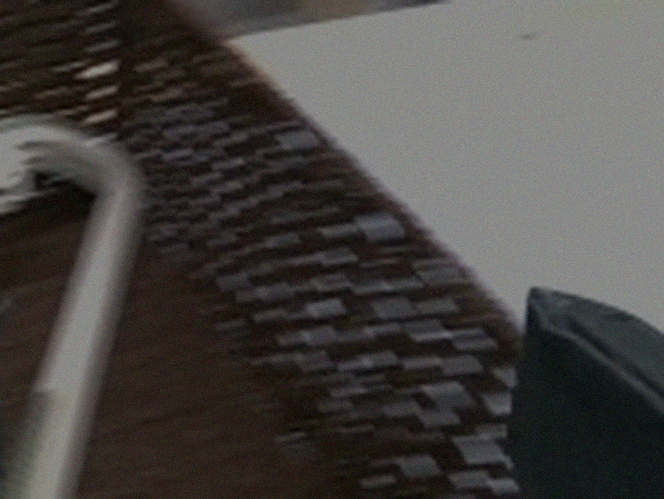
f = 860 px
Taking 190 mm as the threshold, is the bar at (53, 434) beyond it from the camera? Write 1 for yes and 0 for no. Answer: 1
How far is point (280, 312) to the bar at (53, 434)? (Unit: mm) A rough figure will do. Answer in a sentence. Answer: The actual distance between point (280, 312) and the bar at (53, 434) is close to 88 mm.
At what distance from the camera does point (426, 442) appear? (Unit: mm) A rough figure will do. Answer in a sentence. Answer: The estimated depth of point (426, 442) from the camera is 234 mm.
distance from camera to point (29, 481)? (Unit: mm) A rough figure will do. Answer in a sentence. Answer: Point (29, 481) is at a depth of 261 mm.
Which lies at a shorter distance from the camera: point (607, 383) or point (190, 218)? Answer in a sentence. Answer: Out of point (607, 383) and point (190, 218), closest to the camera is point (607, 383).
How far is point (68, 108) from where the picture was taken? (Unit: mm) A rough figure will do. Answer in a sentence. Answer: Point (68, 108) sits 355 mm from the camera.
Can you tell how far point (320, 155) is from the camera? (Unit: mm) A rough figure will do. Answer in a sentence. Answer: The camera is separated from point (320, 155) by 243 mm.
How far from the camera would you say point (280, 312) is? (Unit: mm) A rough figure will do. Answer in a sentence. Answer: From where the picture was taken, point (280, 312) is about 286 mm away.
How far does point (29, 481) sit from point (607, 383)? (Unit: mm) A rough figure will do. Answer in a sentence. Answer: Point (29, 481) lies at a distance from point (607, 383) of about 220 mm.
